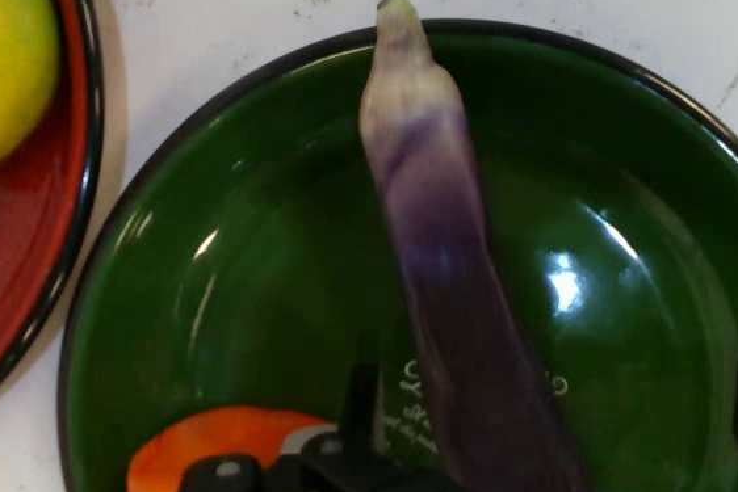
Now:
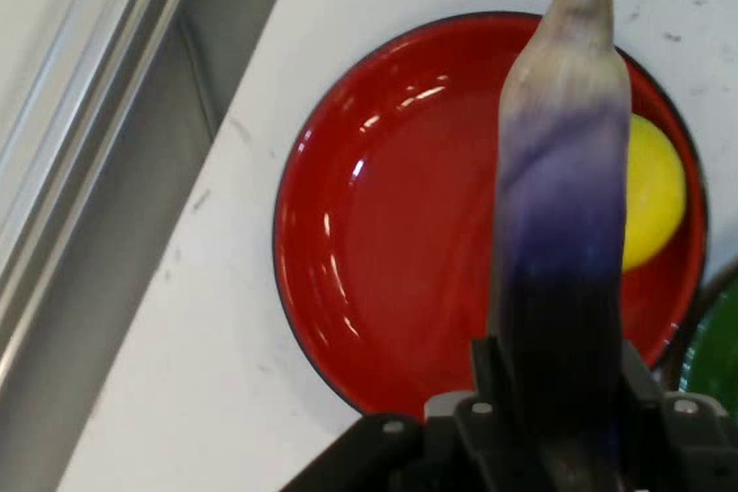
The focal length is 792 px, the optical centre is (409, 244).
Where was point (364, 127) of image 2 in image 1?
out of view
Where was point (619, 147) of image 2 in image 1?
moved
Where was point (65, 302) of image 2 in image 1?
out of view
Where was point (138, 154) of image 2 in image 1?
out of view
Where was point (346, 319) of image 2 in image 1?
out of view
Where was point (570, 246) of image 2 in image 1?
moved
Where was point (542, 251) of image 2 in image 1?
moved
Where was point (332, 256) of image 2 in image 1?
out of view
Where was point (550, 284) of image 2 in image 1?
moved
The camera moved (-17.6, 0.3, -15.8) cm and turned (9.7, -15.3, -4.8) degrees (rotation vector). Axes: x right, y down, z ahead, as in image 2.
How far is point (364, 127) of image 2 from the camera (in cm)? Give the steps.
Match in image 1: out of view, so can't triangulate
Depth ≈ 50.1 cm
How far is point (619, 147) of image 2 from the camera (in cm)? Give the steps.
Match in image 1: it moved, so can't triangulate
Depth ≈ 15.3 cm
